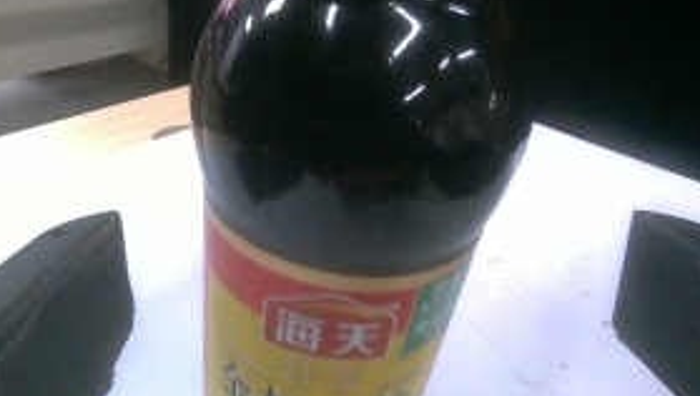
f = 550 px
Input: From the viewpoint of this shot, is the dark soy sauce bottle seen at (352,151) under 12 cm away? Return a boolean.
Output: true
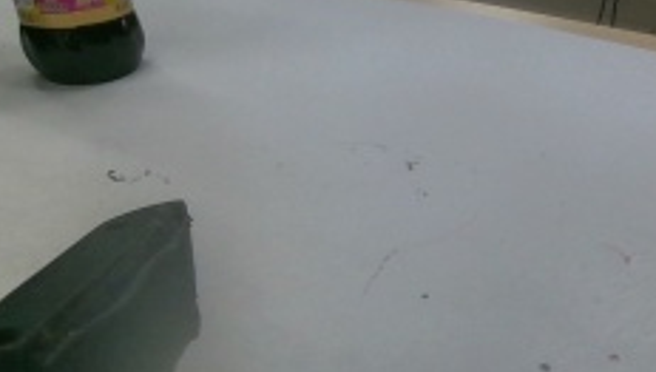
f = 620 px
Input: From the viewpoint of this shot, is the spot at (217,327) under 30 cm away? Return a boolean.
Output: true
